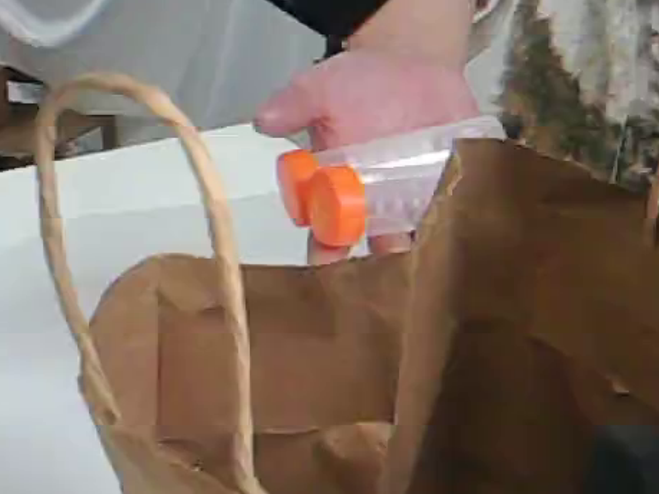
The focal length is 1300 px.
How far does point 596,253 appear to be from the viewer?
0.392 metres

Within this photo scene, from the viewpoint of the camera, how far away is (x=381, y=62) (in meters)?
0.570

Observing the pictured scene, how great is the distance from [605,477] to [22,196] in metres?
1.014

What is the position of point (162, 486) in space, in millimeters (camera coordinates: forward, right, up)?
(277, -35, -50)

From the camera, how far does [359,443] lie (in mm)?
383

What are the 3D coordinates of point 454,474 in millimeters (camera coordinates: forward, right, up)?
(448, 42, -77)

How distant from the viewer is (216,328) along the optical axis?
34.8 cm

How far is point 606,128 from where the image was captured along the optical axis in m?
0.825

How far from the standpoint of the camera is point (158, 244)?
0.991m

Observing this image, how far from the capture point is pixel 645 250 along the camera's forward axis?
376 millimetres

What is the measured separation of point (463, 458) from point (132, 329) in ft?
0.502

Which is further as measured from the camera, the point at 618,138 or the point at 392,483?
the point at 618,138

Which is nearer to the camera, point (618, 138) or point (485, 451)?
point (485, 451)

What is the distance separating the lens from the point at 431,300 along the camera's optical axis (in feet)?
1.284

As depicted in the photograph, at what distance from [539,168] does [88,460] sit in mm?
411

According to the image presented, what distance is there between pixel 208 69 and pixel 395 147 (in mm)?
1802

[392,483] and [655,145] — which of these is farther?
[655,145]

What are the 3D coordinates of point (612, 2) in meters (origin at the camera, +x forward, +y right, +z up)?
(0.795, 0.171, 0.148)

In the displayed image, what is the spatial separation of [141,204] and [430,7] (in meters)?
0.506

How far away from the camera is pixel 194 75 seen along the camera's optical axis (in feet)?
7.622

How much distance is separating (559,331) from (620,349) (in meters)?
0.026
